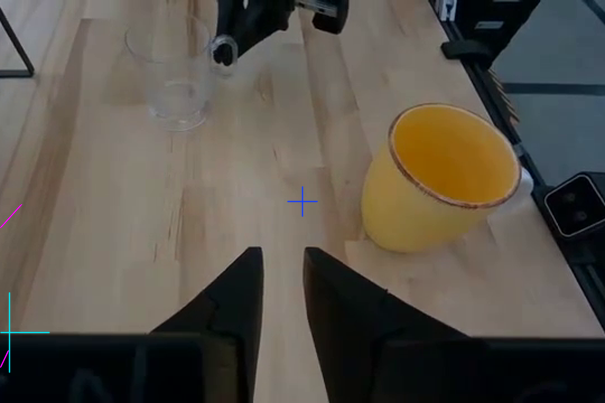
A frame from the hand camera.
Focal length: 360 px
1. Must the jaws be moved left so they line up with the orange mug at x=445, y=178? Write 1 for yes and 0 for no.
0
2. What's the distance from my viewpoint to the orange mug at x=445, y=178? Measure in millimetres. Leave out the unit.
290
